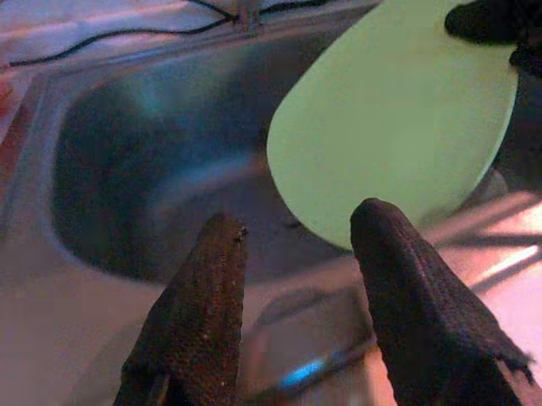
Estimate the distance from the camera to the spot at pixel (300, 185). Answer in inches. Use a full sentence. Answer: From where the picture was taken, the spot at pixel (300, 185) is about 11 inches away.
Estimate the distance from the camera to the spot at pixel (102, 108). Answer in inches. Use a full sentence. Answer: From where the picture was taken, the spot at pixel (102, 108) is about 14 inches away.
Estimate the distance from the camera to the spot at pixel (404, 247). Answer in inches. Use a full sentence. Answer: From where the picture was taken, the spot at pixel (404, 247) is about 3 inches away.
Estimate the distance from the camera to the spot at pixel (329, 24). Answer in inches. Use a full sentence. Answer: From where the picture was taken, the spot at pixel (329, 24) is about 18 inches away.
